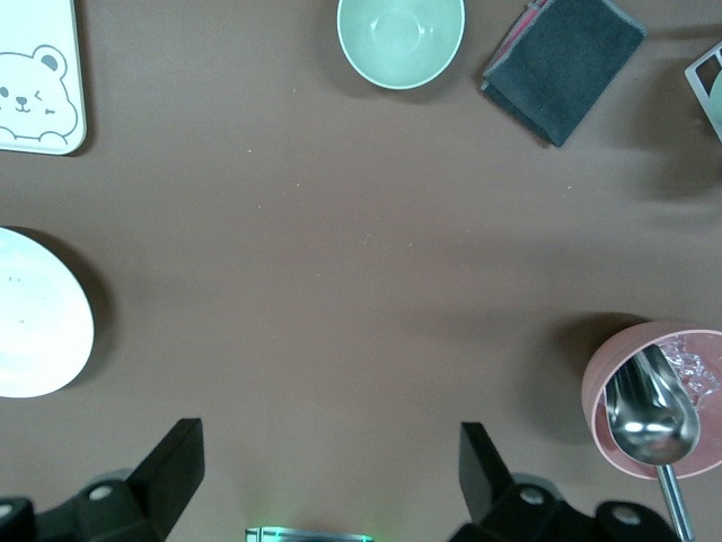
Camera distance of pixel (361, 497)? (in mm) 644 millimetres
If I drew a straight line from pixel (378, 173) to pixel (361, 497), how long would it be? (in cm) 46.9 centimetres
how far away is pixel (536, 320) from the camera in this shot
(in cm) 55.8 centimetres
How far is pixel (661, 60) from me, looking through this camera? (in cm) 46.6 centimetres
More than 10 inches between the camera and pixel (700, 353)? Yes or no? Yes
